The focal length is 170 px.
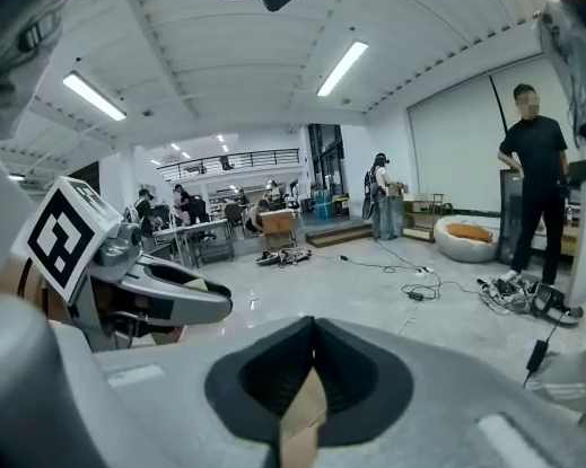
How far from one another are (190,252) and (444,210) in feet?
16.431

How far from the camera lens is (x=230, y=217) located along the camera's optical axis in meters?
4.445

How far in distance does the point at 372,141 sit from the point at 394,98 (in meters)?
1.199

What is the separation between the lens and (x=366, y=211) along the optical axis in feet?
10.126

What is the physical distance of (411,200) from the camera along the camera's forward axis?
2.681 metres

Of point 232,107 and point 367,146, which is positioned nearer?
point 232,107

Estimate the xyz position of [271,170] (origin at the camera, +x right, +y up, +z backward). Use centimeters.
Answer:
(-119.2, 341.3, -894.7)

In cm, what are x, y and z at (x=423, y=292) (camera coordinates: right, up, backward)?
(115.4, -53.1, -122.2)

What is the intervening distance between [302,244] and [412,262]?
227.7cm

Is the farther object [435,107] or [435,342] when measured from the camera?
[435,107]

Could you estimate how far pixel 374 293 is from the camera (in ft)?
4.688

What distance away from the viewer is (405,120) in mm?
2688

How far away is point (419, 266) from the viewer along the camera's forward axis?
1.697m

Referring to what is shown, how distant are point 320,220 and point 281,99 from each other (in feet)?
11.097

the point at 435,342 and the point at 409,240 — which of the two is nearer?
the point at 435,342

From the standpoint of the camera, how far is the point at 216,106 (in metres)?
2.730

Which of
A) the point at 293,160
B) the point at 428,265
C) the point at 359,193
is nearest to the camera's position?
the point at 428,265

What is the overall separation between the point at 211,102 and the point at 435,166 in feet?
14.210

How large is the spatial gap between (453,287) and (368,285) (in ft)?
2.737

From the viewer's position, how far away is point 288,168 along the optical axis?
29.678ft

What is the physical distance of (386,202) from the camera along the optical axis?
2.892m

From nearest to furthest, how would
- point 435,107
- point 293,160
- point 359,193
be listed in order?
point 435,107, point 359,193, point 293,160

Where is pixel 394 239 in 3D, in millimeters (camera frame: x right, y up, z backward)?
(1916, -109, -2898)
